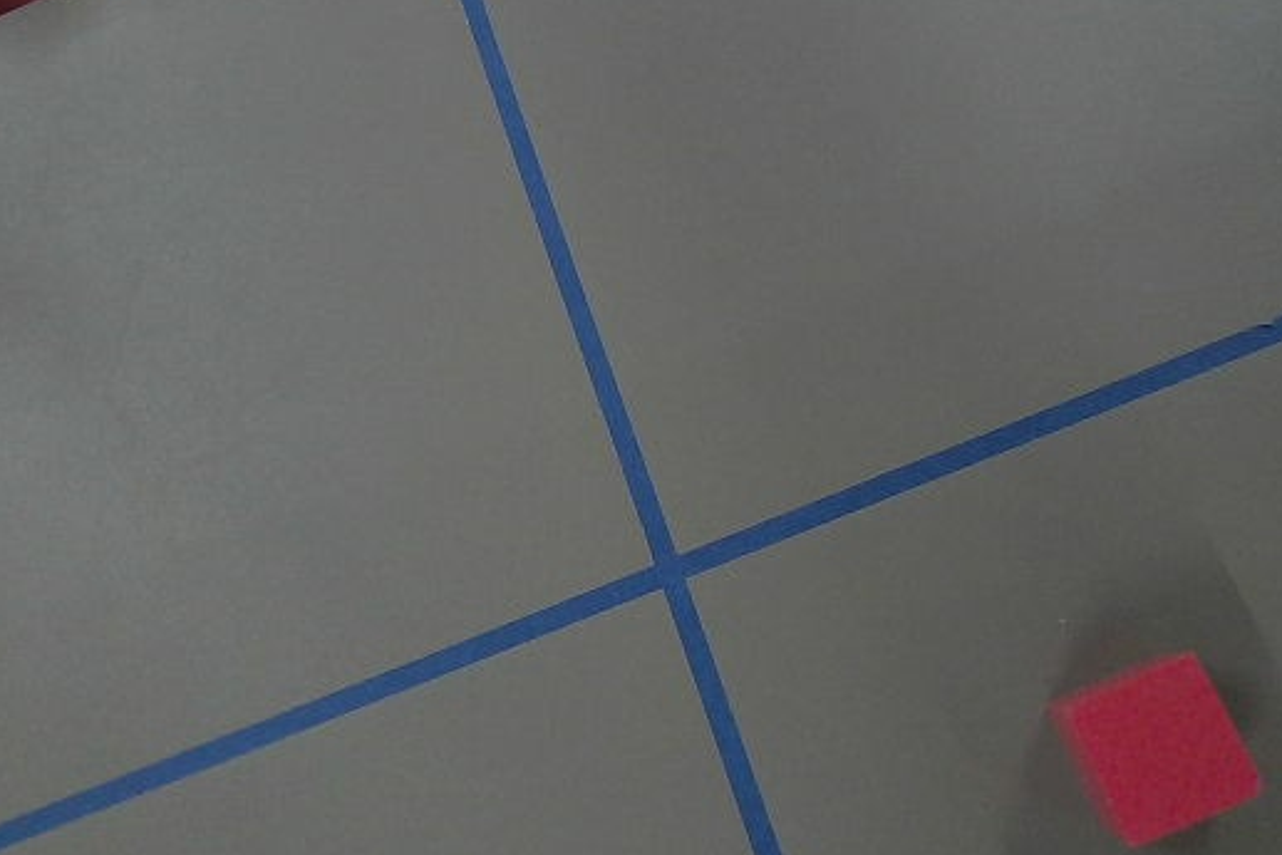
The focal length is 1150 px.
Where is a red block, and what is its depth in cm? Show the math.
Position in the image: (1151, 737)
Edge pixels: (1086, 783), (1226, 713)
Size in the image = sqrt((1226 - 1086)^2 + (783 - 713)^2) = 157 px
True size: about 5.3 cm
Depth = focal length * true size / size in the image = 1150 * 5.3 / 157 = 38.8 cm
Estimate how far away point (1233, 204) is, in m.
0.490
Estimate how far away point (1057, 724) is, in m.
0.443
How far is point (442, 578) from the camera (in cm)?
48.8
